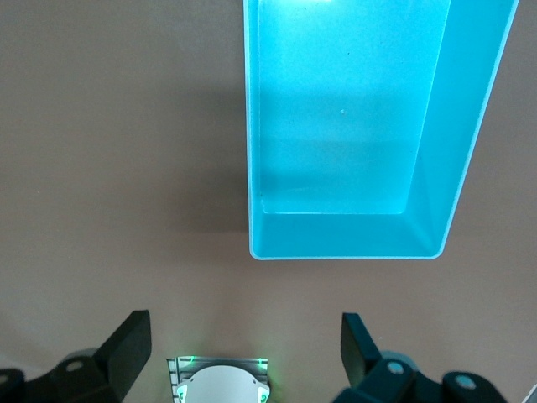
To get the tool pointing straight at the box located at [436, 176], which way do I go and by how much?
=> 21.8 centimetres right / 6.4 centimetres up
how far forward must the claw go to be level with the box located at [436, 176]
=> 24.2 centimetres
